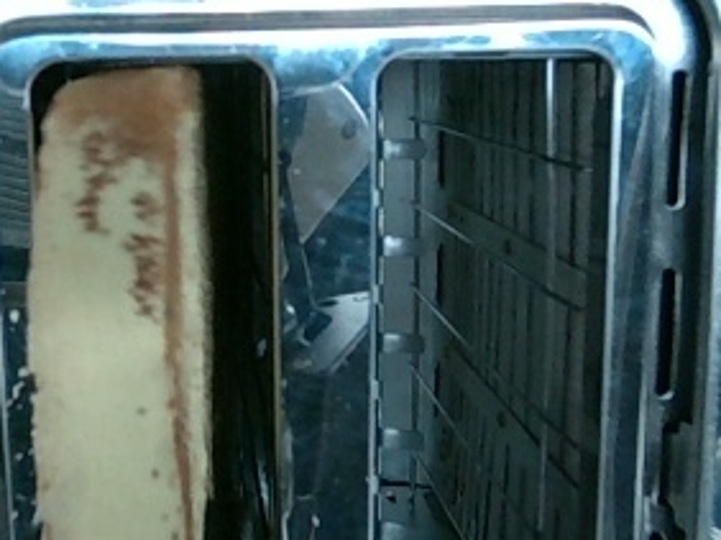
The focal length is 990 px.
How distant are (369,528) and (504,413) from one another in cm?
6.6

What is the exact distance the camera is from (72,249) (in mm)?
124

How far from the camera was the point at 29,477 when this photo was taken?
15.5 centimetres

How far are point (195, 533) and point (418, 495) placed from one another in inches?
6.51

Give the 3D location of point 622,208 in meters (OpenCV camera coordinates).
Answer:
(0.041, -0.010, 0.165)

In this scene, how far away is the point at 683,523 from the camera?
0.18 m

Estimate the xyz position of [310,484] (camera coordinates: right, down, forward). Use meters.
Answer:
(-0.008, 0.034, 0.161)

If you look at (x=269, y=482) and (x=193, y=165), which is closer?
(x=193, y=165)

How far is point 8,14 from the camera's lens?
13.7cm

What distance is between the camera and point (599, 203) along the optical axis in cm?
16.8

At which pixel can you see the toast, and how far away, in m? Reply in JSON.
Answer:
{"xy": [124, 423], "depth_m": 0.127}

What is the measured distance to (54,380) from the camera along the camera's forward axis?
12.5 centimetres

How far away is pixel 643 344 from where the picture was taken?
0.17 meters

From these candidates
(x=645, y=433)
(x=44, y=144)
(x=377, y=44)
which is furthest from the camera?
(x=645, y=433)

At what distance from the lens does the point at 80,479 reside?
127 millimetres

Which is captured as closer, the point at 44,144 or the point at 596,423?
the point at 44,144

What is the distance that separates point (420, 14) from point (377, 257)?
0.04 meters
